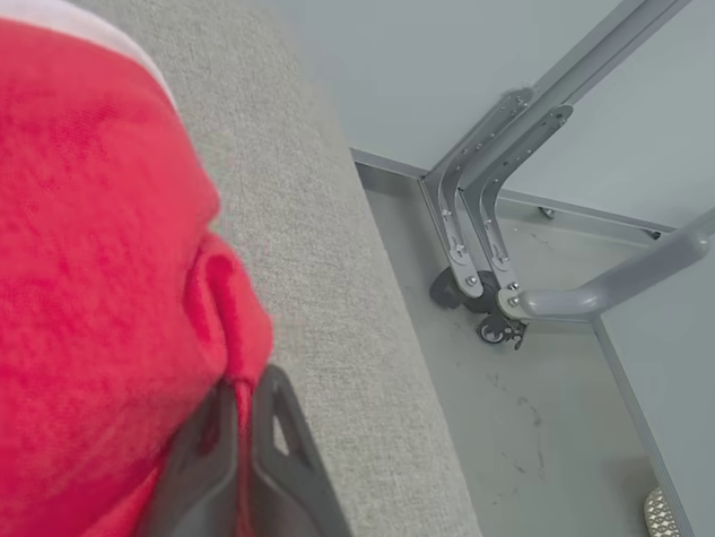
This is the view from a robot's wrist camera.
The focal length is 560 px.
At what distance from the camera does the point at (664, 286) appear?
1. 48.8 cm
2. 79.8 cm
2.
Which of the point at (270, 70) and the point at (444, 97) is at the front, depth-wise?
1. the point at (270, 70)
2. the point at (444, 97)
1.
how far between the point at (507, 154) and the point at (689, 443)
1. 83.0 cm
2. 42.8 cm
2.
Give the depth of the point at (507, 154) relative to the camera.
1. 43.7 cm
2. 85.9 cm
2.
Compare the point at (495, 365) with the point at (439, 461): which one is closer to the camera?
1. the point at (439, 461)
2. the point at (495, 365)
1.
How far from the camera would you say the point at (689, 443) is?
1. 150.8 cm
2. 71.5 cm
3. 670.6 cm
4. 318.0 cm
2.
